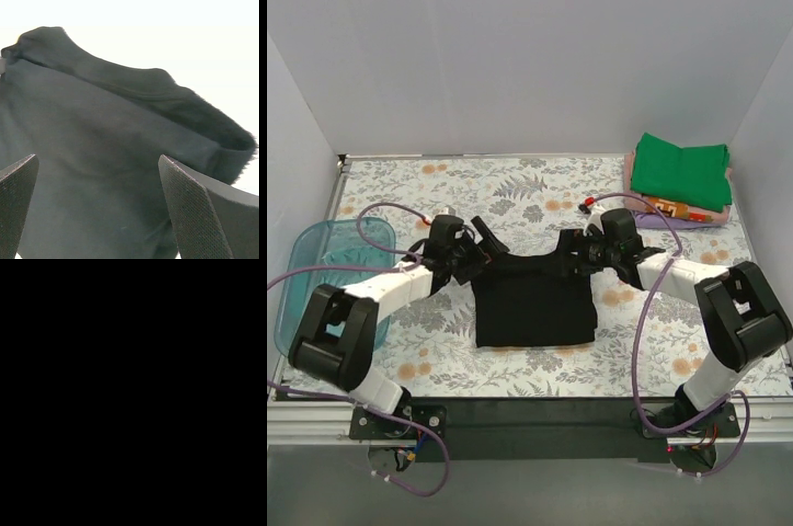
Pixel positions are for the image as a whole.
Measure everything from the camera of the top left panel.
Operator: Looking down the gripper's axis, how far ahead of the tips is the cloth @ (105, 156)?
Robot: 1 in
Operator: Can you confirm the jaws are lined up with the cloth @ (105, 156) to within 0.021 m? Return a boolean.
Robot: False
